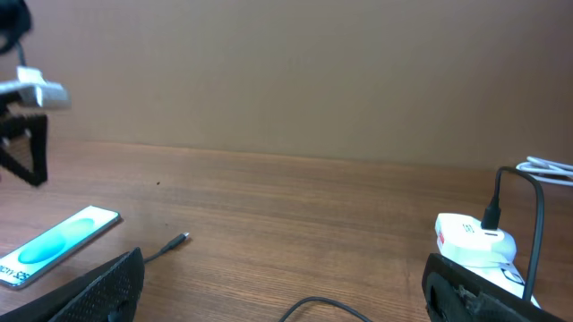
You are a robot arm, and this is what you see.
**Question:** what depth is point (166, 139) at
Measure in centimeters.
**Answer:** 70.9 centimeters

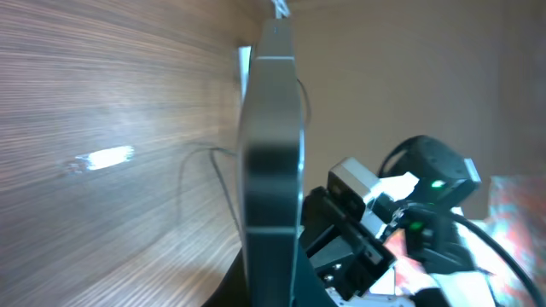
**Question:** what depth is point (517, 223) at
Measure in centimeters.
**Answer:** 207.5 centimeters

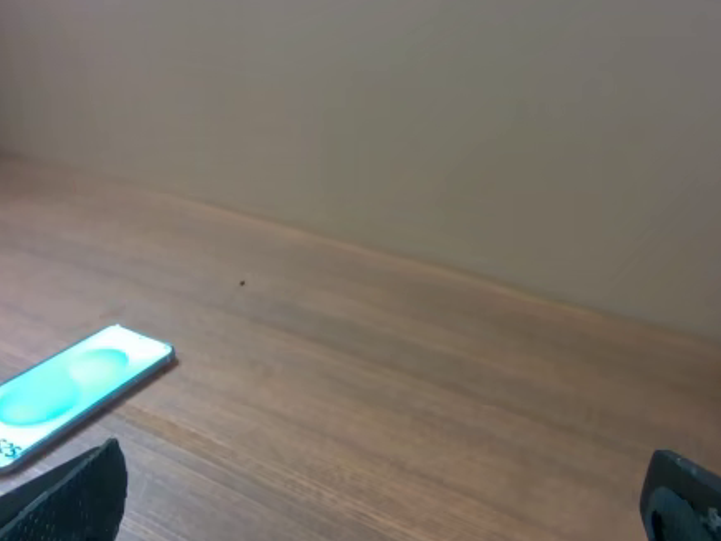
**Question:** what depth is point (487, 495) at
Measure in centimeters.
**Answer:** 33.3 centimeters

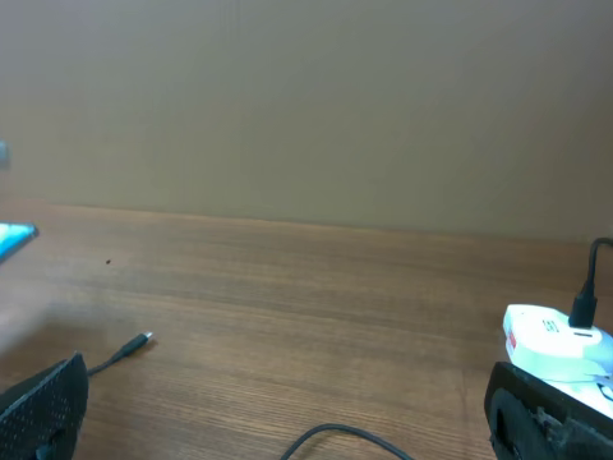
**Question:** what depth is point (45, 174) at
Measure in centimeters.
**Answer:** 70.2 centimeters

